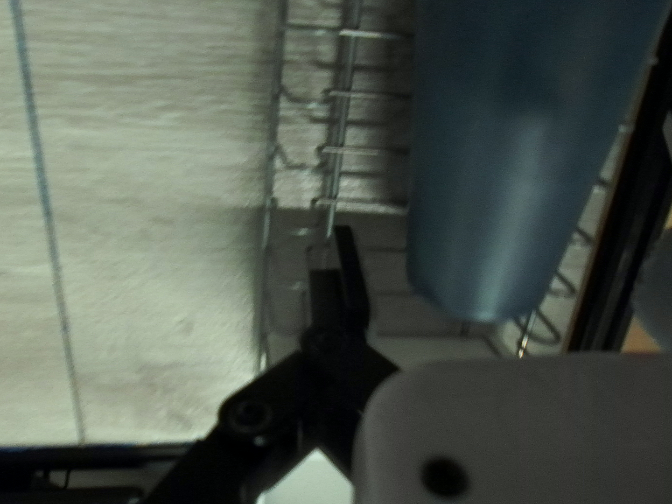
depth at the spot at (119, 450) (m)	0.321
the spot at (535, 344) depth value (m)	0.325
the spot at (249, 332) to the spot at (382, 81) straight line (m)	0.159
d(the spot at (119, 450), the spot at (115, 203)) (m)	0.171
lens-to-spot at (249, 332) distance (m)	0.298
the spot at (371, 436) camera distance (m)	0.077
distance camera to the spot at (115, 203) (m)	0.255
the spot at (382, 81) distance to camera (m)	0.249
